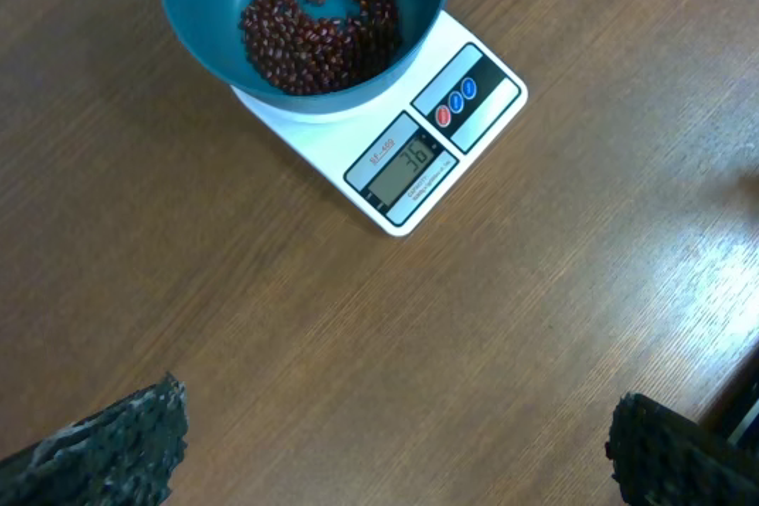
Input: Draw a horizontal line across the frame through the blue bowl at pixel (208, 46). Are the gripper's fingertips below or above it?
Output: below
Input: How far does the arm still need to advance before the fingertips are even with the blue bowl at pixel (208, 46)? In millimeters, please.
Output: 240 mm
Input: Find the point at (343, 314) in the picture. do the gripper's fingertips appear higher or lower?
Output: lower
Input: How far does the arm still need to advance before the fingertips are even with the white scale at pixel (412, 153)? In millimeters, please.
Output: 261 mm
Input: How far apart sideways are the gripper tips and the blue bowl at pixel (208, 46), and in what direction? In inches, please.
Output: 4.8 in to the left
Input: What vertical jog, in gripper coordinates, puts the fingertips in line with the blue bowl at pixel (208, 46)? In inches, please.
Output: 2.4 in up
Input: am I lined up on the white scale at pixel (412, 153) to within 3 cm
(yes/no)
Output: yes
